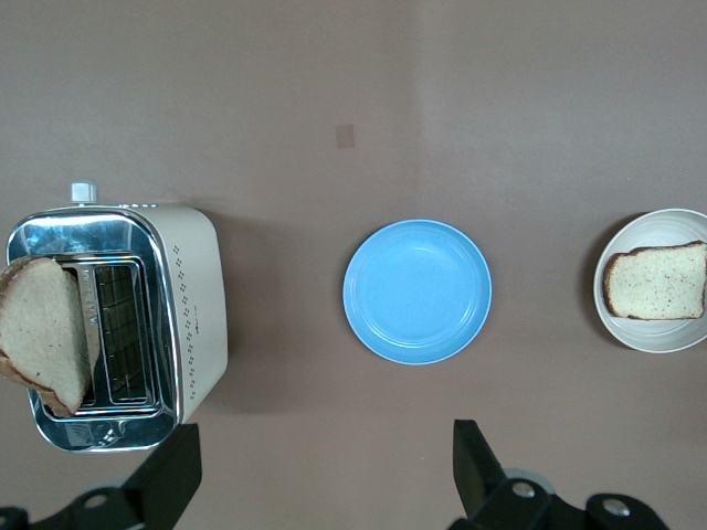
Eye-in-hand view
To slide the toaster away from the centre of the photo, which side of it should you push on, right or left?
Right.
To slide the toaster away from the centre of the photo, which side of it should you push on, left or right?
Right.
